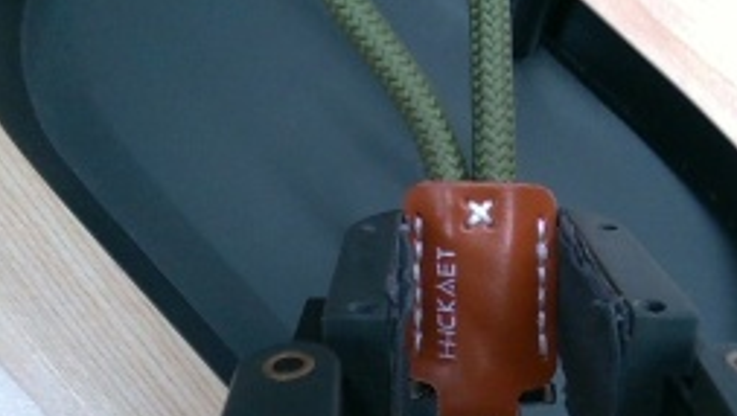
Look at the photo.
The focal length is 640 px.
Operator: 90 millimeters — is the surface at (426,132) closer than that to the camera?
a. No
b. Yes
Robot: a
Operator: Need depth of the surface at (450,408) from the camera.
a. 150 millimeters
b. 98 millimeters
Robot: b
Operator: What distance is the surface at (304,74) from the camera at?
a. 345 millimeters
b. 224 millimeters
Robot: b
Operator: I want to know how far the surface at (613,257) is from the camera.
a. 85 millimeters
b. 26 millimeters
c. 47 millimeters
d. 152 millimeters
Robot: a
Operator: depth of the surface at (202,368)
a. 205 millimeters
b. 134 millimeters
Robot: a
Operator: How much distance lies between the surface at (307,42) and the surface at (703,1), point to point?
a. 91 millimeters
b. 144 millimeters
Robot: b
Operator: Distance of the surface at (703,1) from the lens?
a. 63 millimeters
b. 222 millimeters
c. 118 millimeters
Robot: b
Operator: distance from camera to the surface at (307,42)?
a. 342 millimeters
b. 227 millimeters
Robot: b
